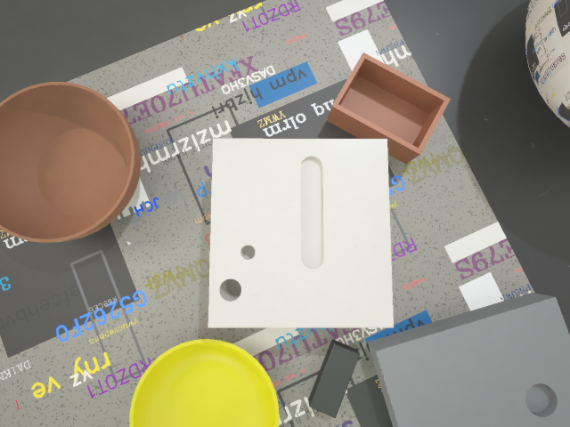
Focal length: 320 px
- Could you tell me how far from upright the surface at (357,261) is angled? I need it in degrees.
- approx. 90°
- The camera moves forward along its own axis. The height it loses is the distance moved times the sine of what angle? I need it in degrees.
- approx. 84°
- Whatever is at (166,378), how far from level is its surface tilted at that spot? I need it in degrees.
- approx. 35°
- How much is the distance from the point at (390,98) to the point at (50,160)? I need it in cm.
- approx. 32.7 centimetres
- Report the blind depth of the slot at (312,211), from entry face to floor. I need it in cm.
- approx. 0.4 centimetres
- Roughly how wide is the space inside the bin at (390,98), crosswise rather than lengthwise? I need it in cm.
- approx. 4.9 centimetres
